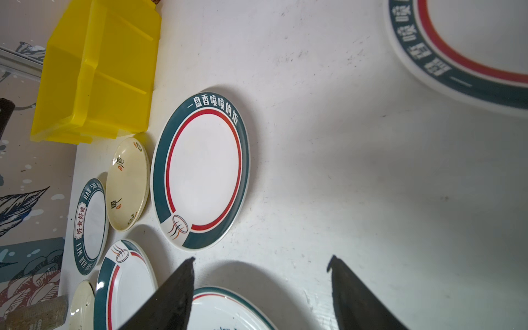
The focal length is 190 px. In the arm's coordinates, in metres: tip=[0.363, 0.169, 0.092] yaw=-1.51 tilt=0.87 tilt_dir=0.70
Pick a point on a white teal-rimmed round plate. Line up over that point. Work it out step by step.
White teal-rimmed round plate: at (200, 168)
Where the gripper would land: (313, 241)
Gap right in the picture ≈ -0.146 m
Gap up in the picture ≈ 0.070 m
Picture right, in the arm's axes = (cos(yaw), sin(yaw)) = (cos(-1.51), sin(-1.51)) = (0.061, -0.998)
Picture up, in the arm's axes = (-sin(yaw), cos(yaw)) = (0.998, 0.061)
Move = gap right · picture right + gap up · picture up = -0.146 · (0.061, -0.998) + 0.070 · (0.998, 0.061) = (0.061, 0.150) m
Goal = tip + move = (0.363, 0.169) + (0.061, 0.150) = (0.424, 0.319) m
Distance to move = √(0.061² + 0.150²) = 0.162 m
Lined up before moving (within 0.02 m)? 0.162 ≥ 0.02, so no
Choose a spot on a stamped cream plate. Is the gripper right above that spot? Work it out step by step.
Stamped cream plate: at (129, 172)
Where the gripper would land: (313, 241)
Gap right in the picture ≈ -0.344 m
Gap up in the picture ≈ 0.081 m
Picture right, in the arm's axes = (cos(yaw), sin(yaw)) = (cos(-1.51), sin(-1.51)) = (0.061, -0.998)
Picture up, in the arm's axes = (-sin(yaw), cos(yaw)) = (0.998, 0.061)
Move = gap right · picture right + gap up · picture up = -0.344 · (0.061, -0.998) + 0.081 · (0.998, 0.061) = (0.060, 0.348) m
Goal = tip + move = (0.363, 0.169) + (0.060, 0.348) = (0.423, 0.517) m
Distance to move = √(0.060² + 0.348²) = 0.353 m
Lined up (within 0.02 m)? 0.353 ≥ 0.02, so no
